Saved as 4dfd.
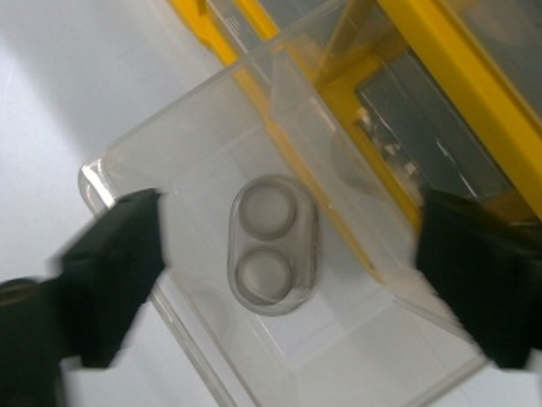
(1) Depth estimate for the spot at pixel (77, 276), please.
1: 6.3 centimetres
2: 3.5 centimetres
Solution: 1: 6.3 centimetres
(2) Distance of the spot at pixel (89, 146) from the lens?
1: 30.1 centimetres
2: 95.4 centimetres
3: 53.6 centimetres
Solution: 1: 30.1 centimetres
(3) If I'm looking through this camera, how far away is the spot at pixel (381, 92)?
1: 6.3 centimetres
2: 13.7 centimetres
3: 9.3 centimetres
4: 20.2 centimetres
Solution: 4: 20.2 centimetres
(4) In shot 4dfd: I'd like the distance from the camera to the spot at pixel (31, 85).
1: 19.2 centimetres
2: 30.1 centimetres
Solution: 2: 30.1 centimetres
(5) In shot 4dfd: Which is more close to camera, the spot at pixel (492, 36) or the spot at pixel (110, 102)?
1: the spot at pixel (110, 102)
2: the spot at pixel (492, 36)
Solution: 2: the spot at pixel (492, 36)
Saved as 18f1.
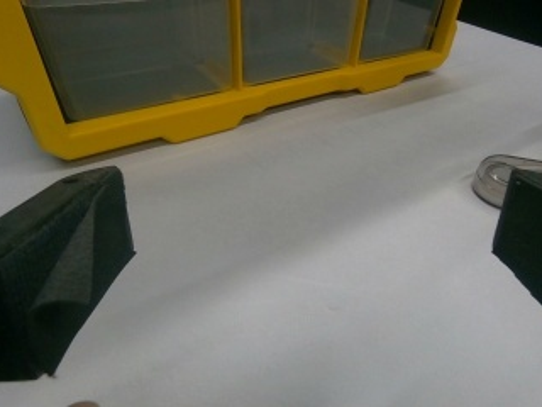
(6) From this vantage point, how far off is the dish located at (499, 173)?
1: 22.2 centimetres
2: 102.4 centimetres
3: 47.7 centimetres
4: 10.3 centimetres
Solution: 1: 22.2 centimetres
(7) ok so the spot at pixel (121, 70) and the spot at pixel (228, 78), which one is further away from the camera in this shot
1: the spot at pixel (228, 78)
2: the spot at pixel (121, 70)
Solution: 1: the spot at pixel (228, 78)
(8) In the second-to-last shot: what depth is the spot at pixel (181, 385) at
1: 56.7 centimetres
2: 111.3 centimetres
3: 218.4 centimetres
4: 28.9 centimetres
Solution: 4: 28.9 centimetres
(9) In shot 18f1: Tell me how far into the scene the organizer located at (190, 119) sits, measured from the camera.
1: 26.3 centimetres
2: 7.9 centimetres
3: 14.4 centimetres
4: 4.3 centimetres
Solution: 1: 26.3 centimetres
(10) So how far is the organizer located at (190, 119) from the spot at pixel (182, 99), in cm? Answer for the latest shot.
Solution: 1.6 centimetres
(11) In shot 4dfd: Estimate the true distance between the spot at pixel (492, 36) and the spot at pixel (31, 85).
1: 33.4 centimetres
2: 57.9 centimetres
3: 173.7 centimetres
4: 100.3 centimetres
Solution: 1: 33.4 centimetres
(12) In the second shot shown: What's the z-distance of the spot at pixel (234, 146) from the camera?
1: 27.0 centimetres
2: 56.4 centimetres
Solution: 1: 27.0 centimetres
